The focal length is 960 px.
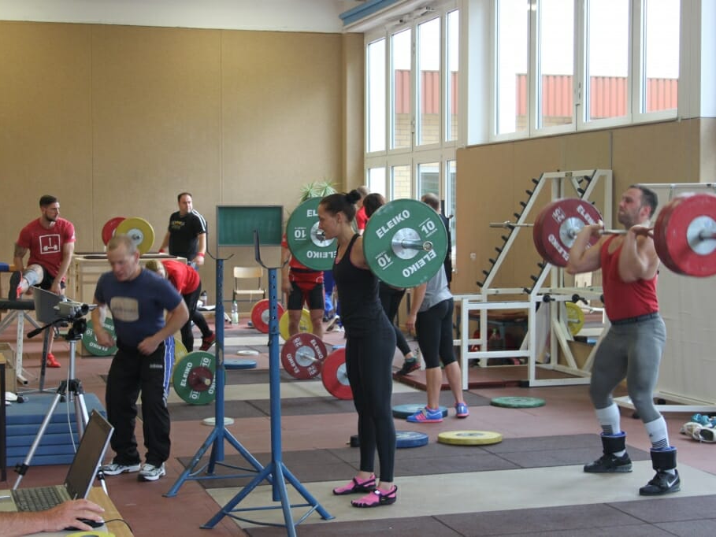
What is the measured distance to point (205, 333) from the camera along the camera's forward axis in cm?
836

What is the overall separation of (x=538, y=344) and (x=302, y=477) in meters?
3.93

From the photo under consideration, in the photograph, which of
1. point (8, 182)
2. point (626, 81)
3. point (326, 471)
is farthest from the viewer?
point (8, 182)

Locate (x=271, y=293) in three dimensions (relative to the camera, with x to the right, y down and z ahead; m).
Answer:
(-0.35, 0.10, 3.92)

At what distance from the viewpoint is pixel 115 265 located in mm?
4542

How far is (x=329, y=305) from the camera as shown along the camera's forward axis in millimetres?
11154

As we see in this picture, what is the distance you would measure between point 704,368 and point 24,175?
8904mm

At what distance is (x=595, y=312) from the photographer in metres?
8.31

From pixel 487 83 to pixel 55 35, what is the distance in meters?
5.69

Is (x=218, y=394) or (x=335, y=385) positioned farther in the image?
(x=335, y=385)

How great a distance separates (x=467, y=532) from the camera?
3.88 meters

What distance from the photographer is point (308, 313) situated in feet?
29.7

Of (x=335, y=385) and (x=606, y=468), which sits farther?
(x=335, y=385)

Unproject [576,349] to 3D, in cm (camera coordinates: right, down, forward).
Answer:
(182, 67, 802)

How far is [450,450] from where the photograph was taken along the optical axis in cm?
530

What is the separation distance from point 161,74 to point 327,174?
2581 mm

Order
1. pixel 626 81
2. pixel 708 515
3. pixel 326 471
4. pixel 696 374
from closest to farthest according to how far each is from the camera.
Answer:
pixel 708 515, pixel 326 471, pixel 696 374, pixel 626 81

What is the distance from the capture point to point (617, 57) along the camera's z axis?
7.84 meters

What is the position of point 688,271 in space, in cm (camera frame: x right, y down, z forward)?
(142, 1, 416)

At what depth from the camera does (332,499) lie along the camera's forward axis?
14.3 feet

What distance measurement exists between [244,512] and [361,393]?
72 cm

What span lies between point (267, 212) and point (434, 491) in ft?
29.2

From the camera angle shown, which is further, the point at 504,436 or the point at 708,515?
the point at 504,436
